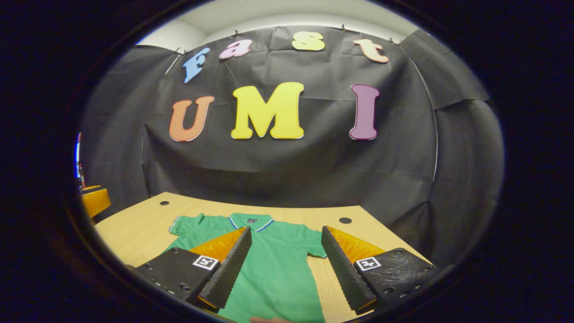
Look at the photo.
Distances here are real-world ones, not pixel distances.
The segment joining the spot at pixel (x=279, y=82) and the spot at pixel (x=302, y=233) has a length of seven hundred thirty-seven millimetres.
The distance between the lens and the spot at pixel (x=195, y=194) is six hundred seventy-five millimetres.
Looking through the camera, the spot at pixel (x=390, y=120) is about five hundred thirty-four millimetres away.
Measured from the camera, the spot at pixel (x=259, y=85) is five hundred ninety-five millimetres away.
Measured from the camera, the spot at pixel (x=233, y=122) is six hundred twenty-eight millimetres away.
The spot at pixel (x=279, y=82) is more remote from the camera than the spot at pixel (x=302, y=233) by one hundred fifty-nine millimetres.
